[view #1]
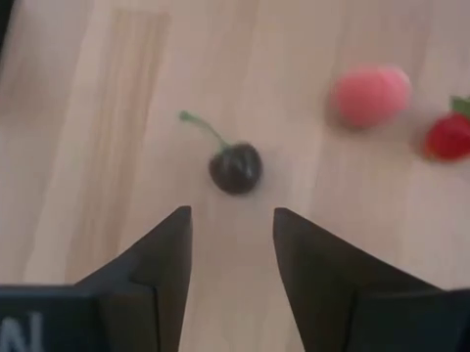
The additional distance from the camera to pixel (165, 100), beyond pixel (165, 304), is ten centimetres.
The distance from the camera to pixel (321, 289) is seven centimetres.
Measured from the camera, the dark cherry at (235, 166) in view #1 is fifteen centimetres away.
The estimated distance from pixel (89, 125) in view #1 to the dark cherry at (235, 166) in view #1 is nine centimetres.
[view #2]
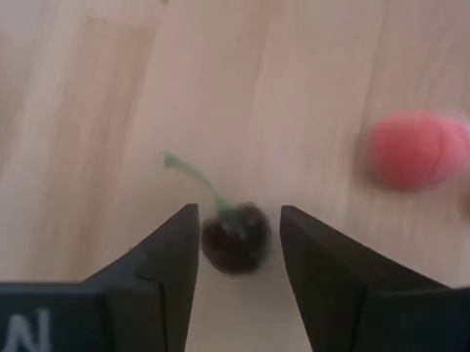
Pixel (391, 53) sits fourteen centimetres from the camera.
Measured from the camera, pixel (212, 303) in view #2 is twelve centimetres away.
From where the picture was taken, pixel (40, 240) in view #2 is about twelve centimetres away.
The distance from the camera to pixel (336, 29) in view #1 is eighteen centimetres.
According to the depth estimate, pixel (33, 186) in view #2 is twelve centimetres from the camera.
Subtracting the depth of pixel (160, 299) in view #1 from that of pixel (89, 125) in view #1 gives eleven centimetres.
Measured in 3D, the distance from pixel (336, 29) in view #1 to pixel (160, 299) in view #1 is seventeen centimetres.
